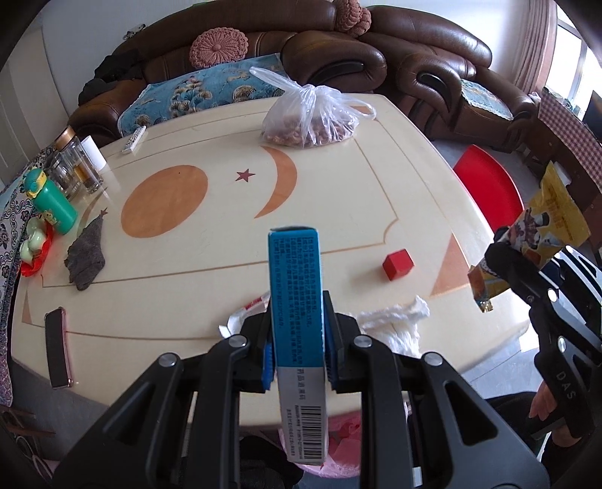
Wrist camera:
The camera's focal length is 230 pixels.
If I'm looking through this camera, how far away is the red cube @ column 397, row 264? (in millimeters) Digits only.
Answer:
281
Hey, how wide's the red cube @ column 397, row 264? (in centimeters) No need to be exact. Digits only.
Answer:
4
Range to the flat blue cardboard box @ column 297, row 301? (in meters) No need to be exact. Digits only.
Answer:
0.08
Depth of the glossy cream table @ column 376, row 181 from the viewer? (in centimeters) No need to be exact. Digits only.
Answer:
40
